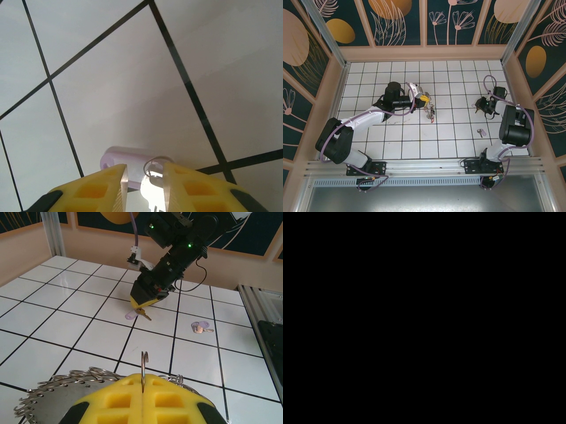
0.8 cm forward along the gripper axis — would that still leave it short of the purple key at column 127, row 158? yes
is the purple key at column 127, row 158 left of the jaws yes
